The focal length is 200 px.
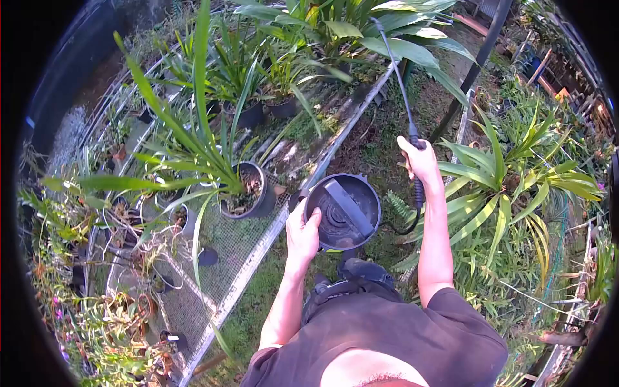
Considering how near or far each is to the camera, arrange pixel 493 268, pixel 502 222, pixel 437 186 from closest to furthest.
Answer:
pixel 437 186, pixel 502 222, pixel 493 268

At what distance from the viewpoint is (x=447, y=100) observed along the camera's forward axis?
1.688m

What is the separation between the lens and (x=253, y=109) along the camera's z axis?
0.968 m

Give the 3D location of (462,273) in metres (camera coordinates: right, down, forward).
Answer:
(0.509, 0.271, 0.541)

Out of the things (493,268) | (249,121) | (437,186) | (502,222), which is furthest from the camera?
(249,121)

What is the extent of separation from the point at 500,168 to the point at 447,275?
0.368 metres

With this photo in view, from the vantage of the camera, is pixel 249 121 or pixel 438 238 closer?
pixel 438 238

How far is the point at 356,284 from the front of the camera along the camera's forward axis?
1.599 ft

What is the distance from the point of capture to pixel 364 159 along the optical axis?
1.511 metres

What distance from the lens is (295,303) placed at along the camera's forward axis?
1.176 feet

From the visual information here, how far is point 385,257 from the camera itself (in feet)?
4.668

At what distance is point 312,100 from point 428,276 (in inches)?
37.99

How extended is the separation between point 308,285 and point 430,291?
119.1 centimetres

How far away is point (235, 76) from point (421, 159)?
2.363ft

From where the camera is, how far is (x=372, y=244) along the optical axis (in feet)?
4.684

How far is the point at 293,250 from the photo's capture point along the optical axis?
34.7 cm

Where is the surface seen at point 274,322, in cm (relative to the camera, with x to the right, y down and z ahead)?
(-9.6, 25.5, 34.3)

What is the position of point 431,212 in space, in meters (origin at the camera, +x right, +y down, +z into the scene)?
(0.223, 0.028, 0.357)

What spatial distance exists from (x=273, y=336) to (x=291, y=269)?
6.55 inches

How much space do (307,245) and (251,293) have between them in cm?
126.7

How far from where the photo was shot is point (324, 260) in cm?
139.2

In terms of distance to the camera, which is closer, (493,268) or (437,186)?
(437,186)

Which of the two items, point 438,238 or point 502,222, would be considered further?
point 502,222
